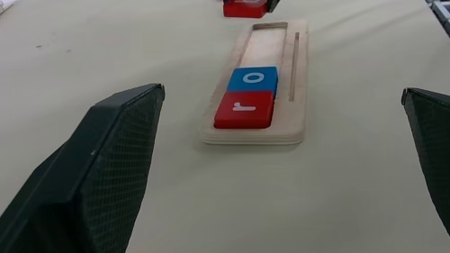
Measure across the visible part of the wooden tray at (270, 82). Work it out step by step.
Physical span ≈ 6.1 cm
Opposite edges: (219, 82), (306, 82)
Span in pixels = 306 - 219 = 87 px
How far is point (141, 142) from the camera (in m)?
0.084
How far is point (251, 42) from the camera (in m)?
0.299
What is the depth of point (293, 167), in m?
0.177
